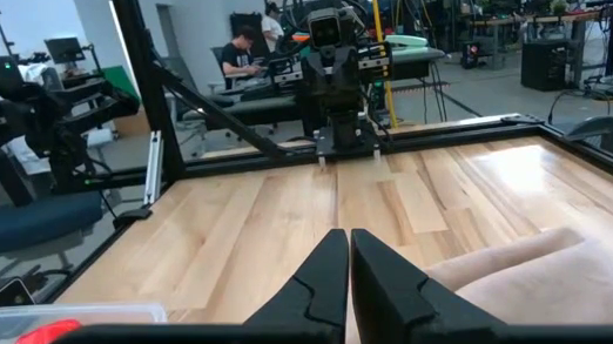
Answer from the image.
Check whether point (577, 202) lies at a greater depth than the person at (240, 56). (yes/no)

no

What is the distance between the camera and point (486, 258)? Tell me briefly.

Estimated at 32.4 centimetres.

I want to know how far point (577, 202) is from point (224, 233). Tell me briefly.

approx 47.1 centimetres

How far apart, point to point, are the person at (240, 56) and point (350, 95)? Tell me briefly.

Estimated: 443.0 centimetres.

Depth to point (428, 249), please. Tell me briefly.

43.1 centimetres or so.

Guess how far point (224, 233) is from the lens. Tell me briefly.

It's about 54.8 centimetres away.

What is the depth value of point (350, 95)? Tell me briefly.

71.2 centimetres or so.

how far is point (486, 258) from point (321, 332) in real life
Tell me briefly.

About 33.4 centimetres, straight-line.

